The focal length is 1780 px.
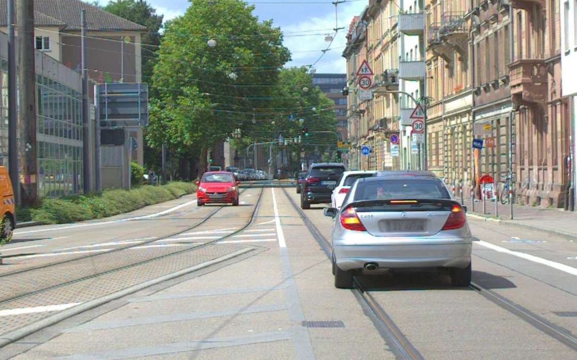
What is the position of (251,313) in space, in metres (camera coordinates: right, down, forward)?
(-0.38, 1.35, 18.08)

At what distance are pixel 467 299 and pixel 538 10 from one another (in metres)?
45.7

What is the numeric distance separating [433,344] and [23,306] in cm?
572

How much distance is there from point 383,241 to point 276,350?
6834 millimetres

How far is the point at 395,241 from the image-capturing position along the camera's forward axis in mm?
21073

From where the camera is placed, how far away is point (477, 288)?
21.3 metres

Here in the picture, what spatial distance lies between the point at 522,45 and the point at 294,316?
52.8 meters

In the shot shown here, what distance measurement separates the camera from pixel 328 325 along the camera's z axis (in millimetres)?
16829

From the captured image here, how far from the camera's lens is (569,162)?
191ft

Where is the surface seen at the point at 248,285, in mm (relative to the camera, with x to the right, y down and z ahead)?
(-497, 1309, 22177)

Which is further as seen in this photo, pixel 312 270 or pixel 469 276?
pixel 312 270

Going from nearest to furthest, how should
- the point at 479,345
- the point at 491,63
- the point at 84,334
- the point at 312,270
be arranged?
the point at 479,345
the point at 84,334
the point at 312,270
the point at 491,63

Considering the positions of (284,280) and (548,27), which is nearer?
(284,280)

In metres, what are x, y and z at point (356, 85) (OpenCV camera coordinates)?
(3.07, -4.22, 79.81)

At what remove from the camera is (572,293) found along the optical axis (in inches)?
795

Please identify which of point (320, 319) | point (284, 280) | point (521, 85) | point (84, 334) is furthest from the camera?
point (521, 85)

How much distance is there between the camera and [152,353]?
14205 millimetres

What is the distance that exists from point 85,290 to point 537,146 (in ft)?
150

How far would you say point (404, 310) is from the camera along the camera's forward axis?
18413 millimetres

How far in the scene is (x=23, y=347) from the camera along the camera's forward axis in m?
14.8

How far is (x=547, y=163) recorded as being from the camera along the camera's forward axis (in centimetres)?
6270

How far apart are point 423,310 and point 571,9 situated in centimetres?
4144

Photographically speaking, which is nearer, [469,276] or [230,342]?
[230,342]
